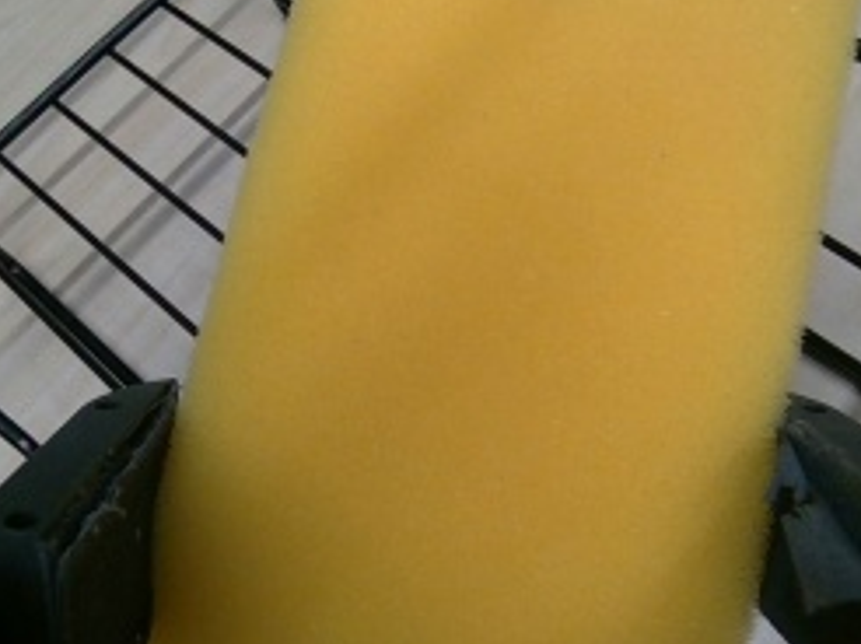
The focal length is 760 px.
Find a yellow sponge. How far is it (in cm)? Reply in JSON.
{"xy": [463, 516], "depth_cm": 8.2}
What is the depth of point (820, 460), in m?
0.08
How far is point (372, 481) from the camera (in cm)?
8.3
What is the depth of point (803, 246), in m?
0.09
